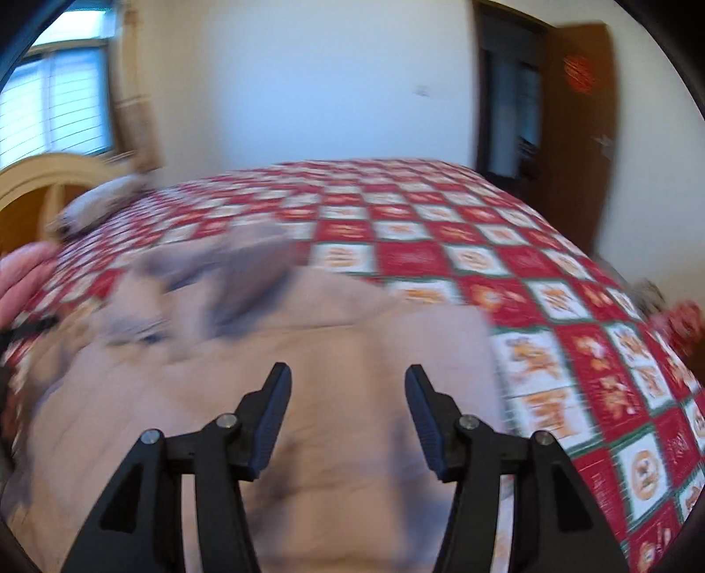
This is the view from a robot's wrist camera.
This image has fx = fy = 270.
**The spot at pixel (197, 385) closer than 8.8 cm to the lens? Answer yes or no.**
no

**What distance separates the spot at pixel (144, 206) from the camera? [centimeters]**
84.9 cm

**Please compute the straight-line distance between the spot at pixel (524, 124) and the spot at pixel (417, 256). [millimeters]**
4155 mm

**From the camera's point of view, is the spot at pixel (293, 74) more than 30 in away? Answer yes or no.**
yes

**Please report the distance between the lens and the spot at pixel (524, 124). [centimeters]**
259.3 cm

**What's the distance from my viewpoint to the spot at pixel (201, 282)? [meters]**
0.297 m

